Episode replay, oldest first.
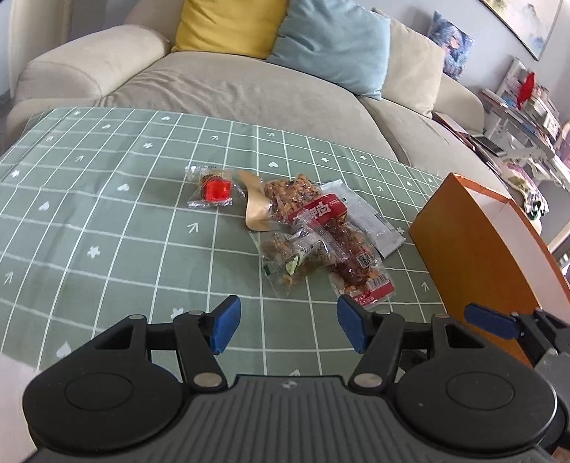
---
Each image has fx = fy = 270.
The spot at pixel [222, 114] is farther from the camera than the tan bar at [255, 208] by 20.4 cm.
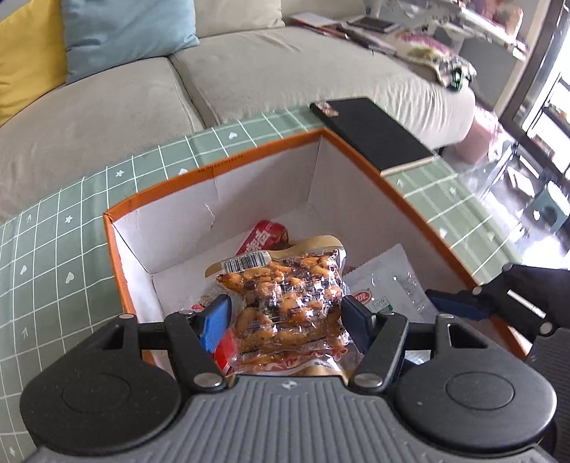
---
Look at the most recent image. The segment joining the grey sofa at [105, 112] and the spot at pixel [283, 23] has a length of 76.8 cm.
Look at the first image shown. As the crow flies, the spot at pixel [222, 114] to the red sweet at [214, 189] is 29.9 cm.
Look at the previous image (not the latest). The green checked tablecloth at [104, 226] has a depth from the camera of 23.7 cm.
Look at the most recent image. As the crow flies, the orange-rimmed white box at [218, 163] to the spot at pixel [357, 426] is 20.6 cm.
